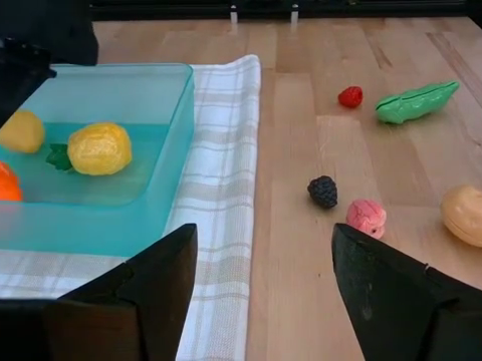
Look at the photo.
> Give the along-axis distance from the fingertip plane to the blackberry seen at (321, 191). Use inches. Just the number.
5.9
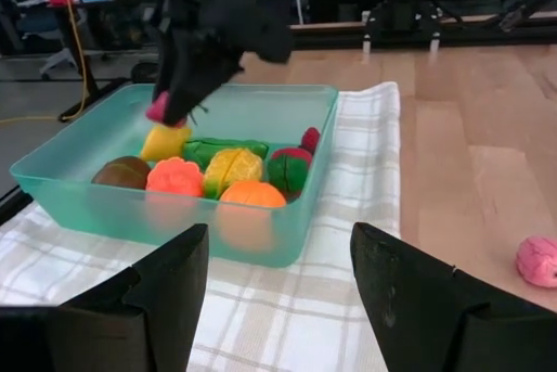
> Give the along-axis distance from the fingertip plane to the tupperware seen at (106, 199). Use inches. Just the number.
5.9
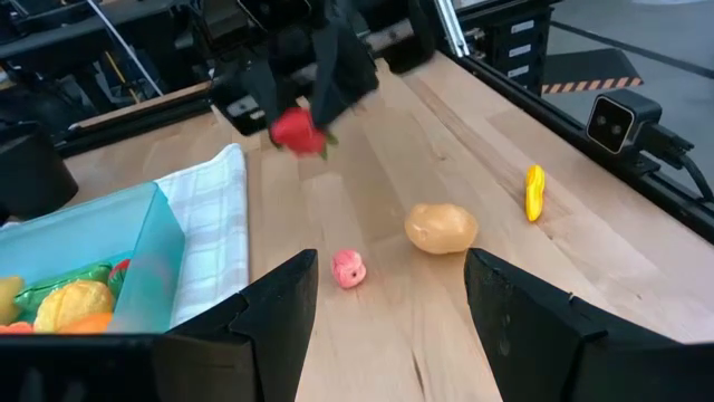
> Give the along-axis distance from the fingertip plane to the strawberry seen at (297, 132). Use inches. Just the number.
5.4
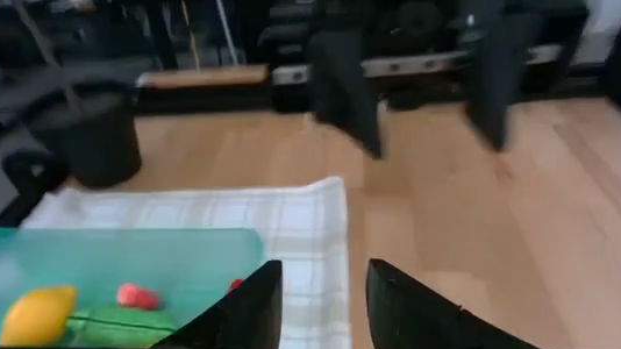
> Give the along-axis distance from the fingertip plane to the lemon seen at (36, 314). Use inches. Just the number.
5.4
